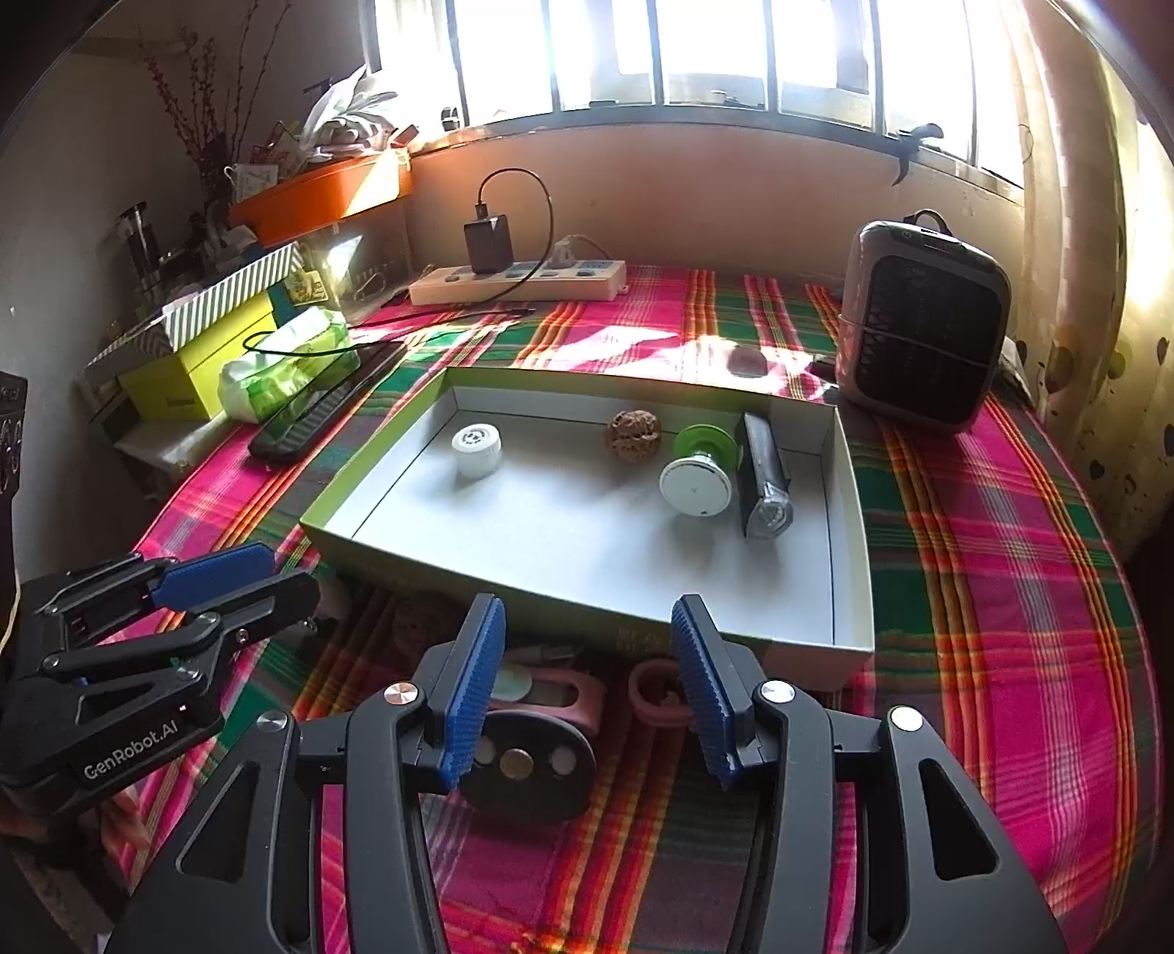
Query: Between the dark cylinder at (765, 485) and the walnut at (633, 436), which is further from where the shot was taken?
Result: It's the walnut.
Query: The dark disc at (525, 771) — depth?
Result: Somewhere near 0.117 metres.
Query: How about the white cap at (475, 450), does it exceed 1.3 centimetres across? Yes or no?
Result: yes
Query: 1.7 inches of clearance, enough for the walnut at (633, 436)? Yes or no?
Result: yes
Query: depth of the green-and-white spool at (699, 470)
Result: About 0.192 metres from the camera.
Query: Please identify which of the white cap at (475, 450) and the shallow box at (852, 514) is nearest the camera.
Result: The shallow box is closer.
